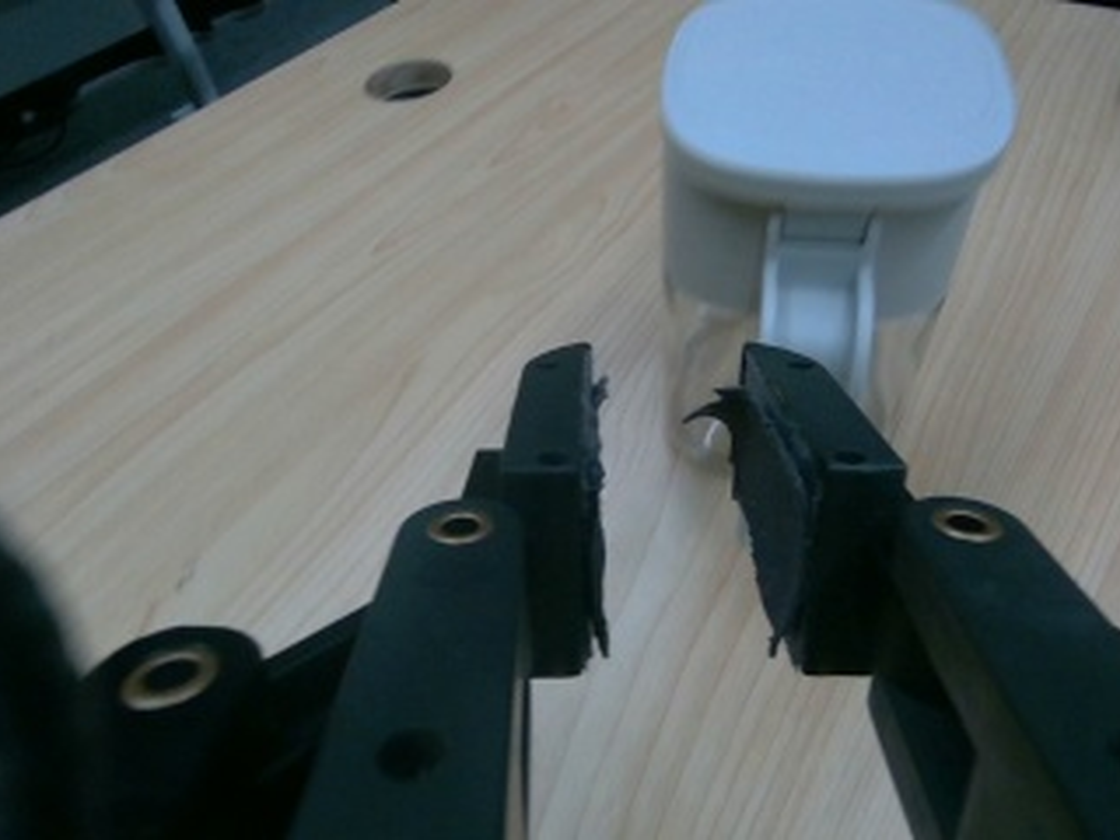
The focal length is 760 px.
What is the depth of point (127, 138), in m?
1.779
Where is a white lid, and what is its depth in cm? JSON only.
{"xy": [838, 96], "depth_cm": 15.8}
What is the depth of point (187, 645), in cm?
6.4
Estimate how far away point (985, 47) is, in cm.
16.8
